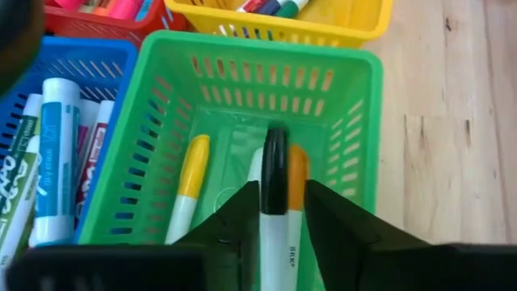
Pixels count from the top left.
Which way should I slide the picture under the crop box to centre the green tray seen at (355, 106), left or right? Answer: left
Is the part of the green tray seen at (355, 106) lost if only the right half of the frame is kept? Answer: no
